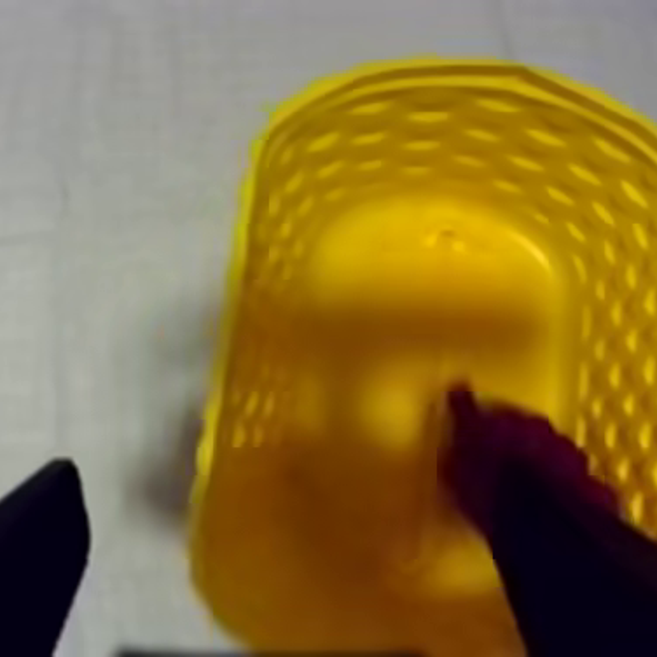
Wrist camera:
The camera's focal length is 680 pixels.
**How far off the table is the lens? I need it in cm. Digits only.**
30.4

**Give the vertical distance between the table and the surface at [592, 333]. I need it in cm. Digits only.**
1.7

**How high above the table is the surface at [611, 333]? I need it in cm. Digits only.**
2.9

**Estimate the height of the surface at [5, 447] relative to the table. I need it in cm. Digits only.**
0.0

